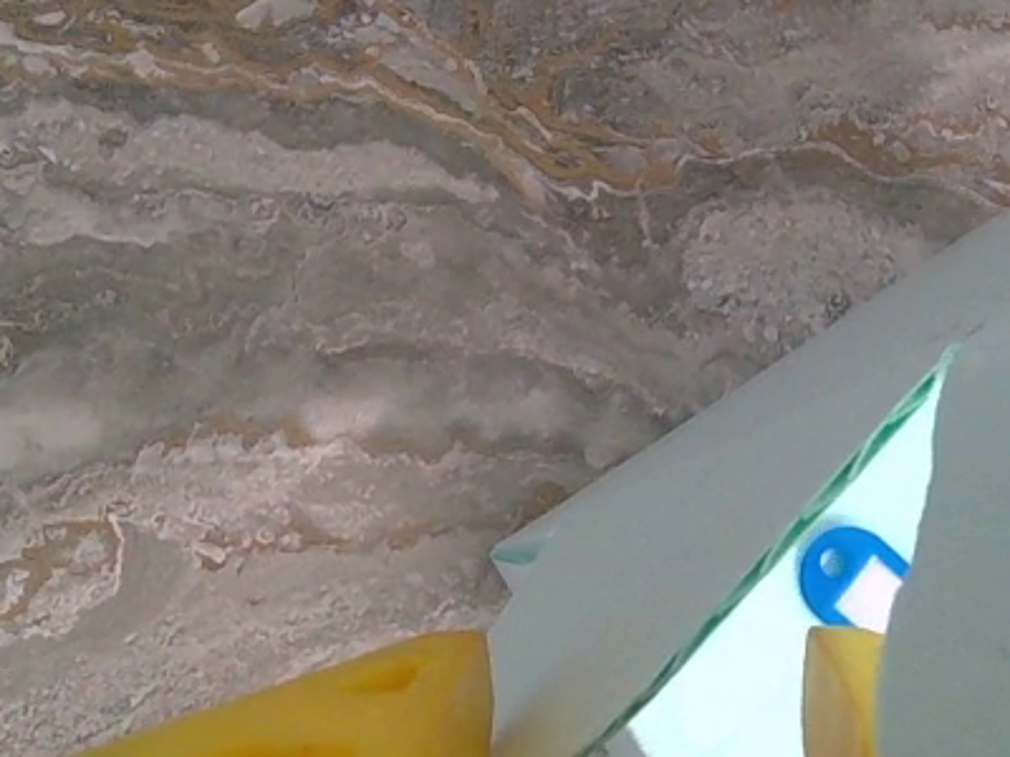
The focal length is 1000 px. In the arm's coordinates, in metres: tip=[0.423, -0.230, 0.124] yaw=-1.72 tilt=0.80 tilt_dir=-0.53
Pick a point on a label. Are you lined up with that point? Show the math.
Label: pixel (842, 574)
Spot straight below the gripper: (444, 645)
Error right in the picture ≈ 0.086 m
Error up in the picture ≈ 0.014 m
Picture right, in the arm's axes = (cos(yaw), sin(yaw)) = (cos(-1.72), sin(-1.72)) = (-0.149, -0.989)
Picture up, in the arm's axes = (-sin(yaw), cos(yaw)) = (0.989, -0.149)
Move = error right · picture right + error up · picture up = 0.086 · (-0.149, -0.989) + 0.014 · (0.989, -0.149) = (0.001, -0.087) m
New position = tip + move = (0.423, -0.230) + (0.001, -0.087) = (0.424, -0.317) m
Length of the move = √(0.001² + (-0.087)²) = 0.087 m
Lined up (within 0.02 m)? 0.087 ≥ 0.02, so no
